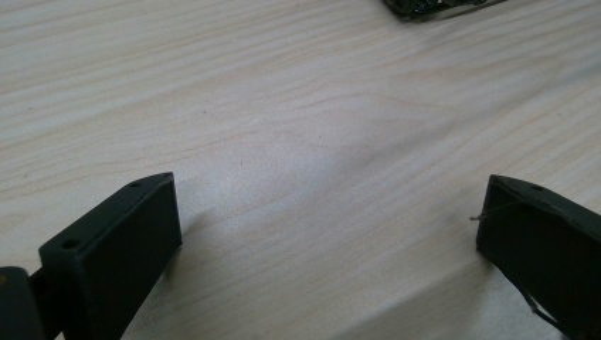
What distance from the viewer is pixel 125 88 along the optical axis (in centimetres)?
12.6

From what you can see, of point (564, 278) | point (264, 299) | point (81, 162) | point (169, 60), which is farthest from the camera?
point (169, 60)

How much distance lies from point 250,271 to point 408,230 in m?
0.052

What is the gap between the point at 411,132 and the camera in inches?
4.56

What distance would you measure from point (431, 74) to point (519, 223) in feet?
0.252

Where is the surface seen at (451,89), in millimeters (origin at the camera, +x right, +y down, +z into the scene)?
(61, -33, 124)

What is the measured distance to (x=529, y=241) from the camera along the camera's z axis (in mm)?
70

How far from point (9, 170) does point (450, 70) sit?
17.4 centimetres

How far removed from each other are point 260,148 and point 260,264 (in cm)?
4.1

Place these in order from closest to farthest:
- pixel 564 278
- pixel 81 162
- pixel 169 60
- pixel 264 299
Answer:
pixel 564 278, pixel 264 299, pixel 81 162, pixel 169 60

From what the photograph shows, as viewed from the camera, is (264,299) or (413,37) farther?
(413,37)

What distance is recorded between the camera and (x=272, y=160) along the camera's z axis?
111 mm

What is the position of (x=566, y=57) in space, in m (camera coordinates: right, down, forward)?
(0.115, -0.049, 0.132)

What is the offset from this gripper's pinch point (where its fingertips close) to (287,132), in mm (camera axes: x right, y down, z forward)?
(-15, -22, 3)

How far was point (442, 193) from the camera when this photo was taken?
10.5 centimetres

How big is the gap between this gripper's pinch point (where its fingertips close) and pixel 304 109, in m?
0.033

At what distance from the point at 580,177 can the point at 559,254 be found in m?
0.064

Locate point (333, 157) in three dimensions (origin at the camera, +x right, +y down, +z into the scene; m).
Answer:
(0.012, -0.004, 0.111)

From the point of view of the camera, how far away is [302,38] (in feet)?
0.452

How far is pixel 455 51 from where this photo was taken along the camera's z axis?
0.134m

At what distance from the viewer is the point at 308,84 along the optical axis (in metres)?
0.126

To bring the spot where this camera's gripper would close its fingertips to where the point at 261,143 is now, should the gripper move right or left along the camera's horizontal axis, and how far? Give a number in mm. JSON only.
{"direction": "left", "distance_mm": 24}

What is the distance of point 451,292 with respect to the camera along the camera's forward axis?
0.300 ft

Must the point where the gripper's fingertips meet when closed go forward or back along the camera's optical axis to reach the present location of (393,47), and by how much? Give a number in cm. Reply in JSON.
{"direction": "forward", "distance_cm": 2.1}

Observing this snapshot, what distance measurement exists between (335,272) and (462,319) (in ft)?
0.127

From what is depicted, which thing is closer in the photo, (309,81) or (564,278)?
(564,278)

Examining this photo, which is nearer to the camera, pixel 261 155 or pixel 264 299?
pixel 264 299
